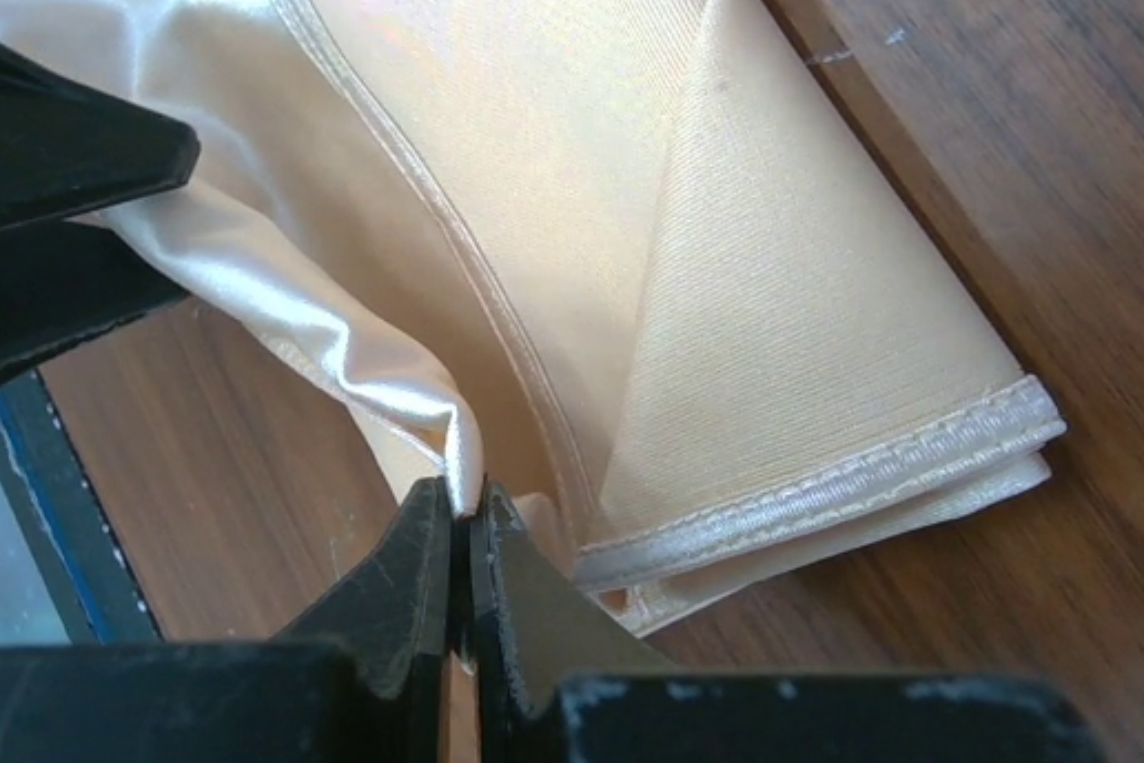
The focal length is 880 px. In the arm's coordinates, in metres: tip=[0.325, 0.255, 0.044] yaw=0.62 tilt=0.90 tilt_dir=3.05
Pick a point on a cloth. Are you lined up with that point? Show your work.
Cloth: at (526, 189)
Where the gripper would land if it went straight down: (550, 458)
Error right in the picture: about -0.011 m
Error up in the picture: about 0.048 m
Picture right, in the arm's axes = (cos(yaw), sin(yaw)) = (cos(0.62), sin(0.62)) = (0.814, 0.581)
Picture up, in the arm's axes = (-sin(yaw), cos(yaw)) = (-0.581, 0.814)
Move = error right * picture right + error up * picture up = -0.011 * (0.814, 0.581) + 0.048 * (-0.581, 0.814) = (-0.037, 0.033) m
Target = tip + move = (0.325, 0.255) + (-0.037, 0.033) = (0.288, 0.288) m
Length of the move = sqrt((-0.037)^2 + 0.033^2) = 0.050 m
Lined up (within 0.02 m)? 0.050 >= 0.02, so no
